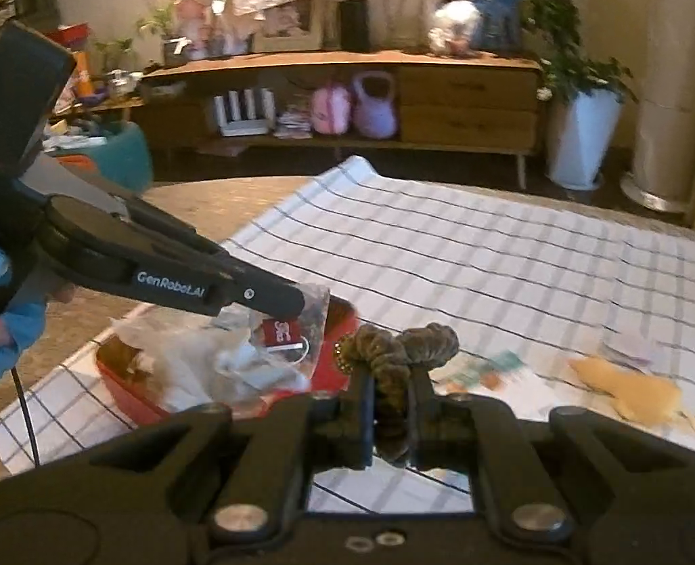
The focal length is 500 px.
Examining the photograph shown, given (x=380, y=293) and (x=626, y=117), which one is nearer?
(x=380, y=293)

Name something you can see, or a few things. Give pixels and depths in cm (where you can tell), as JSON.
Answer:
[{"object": "thin clear bag", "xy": [293, 328]}, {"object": "red tray", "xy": [132, 391], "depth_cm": 37.8}]

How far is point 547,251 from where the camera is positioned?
597mm

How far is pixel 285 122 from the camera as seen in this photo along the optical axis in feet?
6.530

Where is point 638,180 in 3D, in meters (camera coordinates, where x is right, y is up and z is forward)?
(1.095, 0.378, 1.652)

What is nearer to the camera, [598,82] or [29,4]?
[598,82]

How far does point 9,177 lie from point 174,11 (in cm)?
228.0

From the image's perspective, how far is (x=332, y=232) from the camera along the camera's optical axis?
67.8 centimetres

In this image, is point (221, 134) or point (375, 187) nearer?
point (375, 187)

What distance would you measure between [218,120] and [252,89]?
21.1 centimetres

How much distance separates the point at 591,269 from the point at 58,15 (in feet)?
9.679

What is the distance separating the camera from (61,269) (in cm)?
17.8

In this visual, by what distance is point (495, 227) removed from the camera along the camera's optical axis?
658mm

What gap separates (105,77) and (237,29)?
81.4 centimetres

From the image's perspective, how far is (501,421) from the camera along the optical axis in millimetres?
86

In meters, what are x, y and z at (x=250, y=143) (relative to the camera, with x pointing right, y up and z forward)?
(-0.424, 0.592, 2.092)

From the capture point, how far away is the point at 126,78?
218.6cm

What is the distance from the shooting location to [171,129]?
213.5 centimetres
